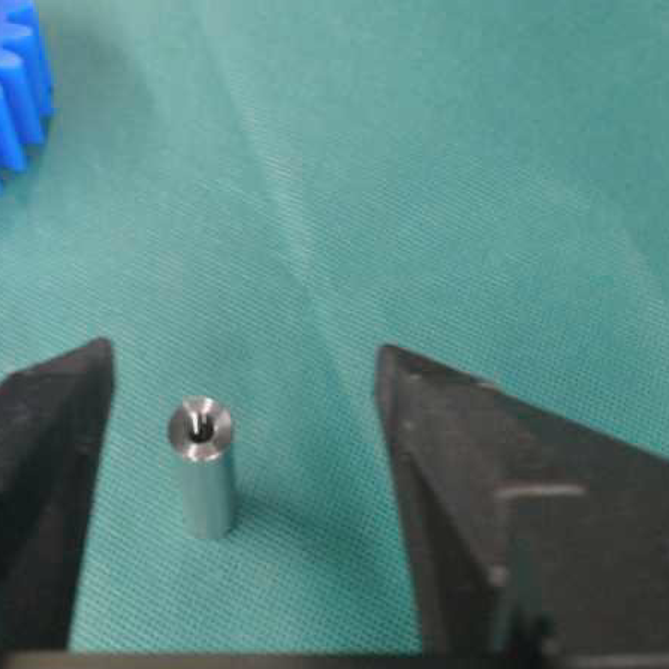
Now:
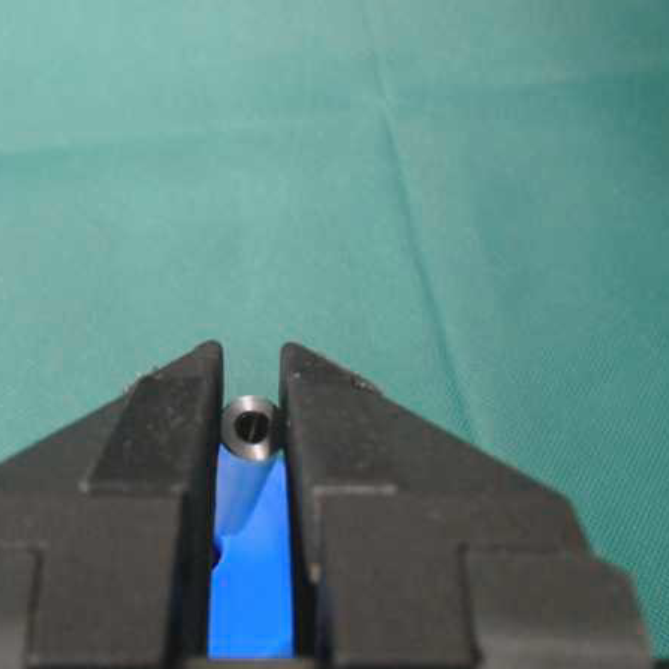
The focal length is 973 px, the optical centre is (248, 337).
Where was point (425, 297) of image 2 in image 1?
out of view
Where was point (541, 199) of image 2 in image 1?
out of view
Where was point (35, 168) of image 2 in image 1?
out of view
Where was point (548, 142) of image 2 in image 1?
out of view
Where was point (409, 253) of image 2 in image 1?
out of view
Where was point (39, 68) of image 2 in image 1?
out of view
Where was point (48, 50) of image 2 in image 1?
out of view
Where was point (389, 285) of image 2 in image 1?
out of view
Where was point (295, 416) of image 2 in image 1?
on the gripper
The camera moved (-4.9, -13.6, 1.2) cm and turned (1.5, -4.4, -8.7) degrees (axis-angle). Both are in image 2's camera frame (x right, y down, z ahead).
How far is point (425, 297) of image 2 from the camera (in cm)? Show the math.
In image 1: out of view, so can't triangulate
Estimated depth ≈ 30.3 cm
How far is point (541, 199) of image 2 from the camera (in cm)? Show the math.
In image 1: out of view, so can't triangulate
Estimated depth ≈ 32.0 cm
